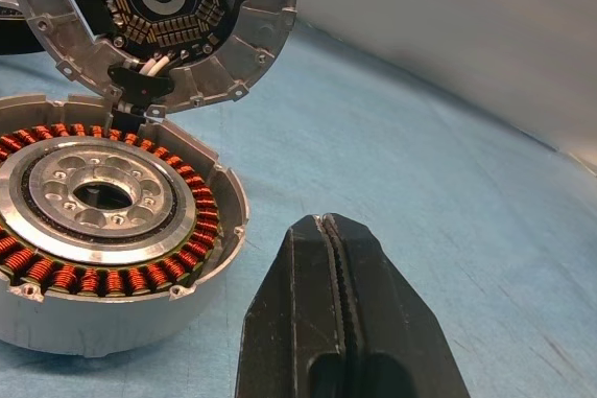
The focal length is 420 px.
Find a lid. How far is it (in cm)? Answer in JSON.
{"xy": [177, 18], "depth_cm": 14.9}
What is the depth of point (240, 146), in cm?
25.6
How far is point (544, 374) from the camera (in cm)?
21.8
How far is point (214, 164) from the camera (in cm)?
17.7
